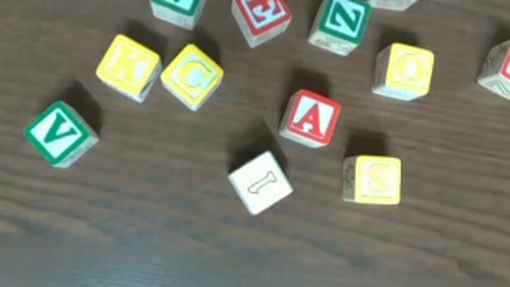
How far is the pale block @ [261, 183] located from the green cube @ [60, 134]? 12.7 centimetres.
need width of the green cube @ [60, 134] 3.3 centimetres.
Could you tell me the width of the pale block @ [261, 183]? 3.0 centimetres.
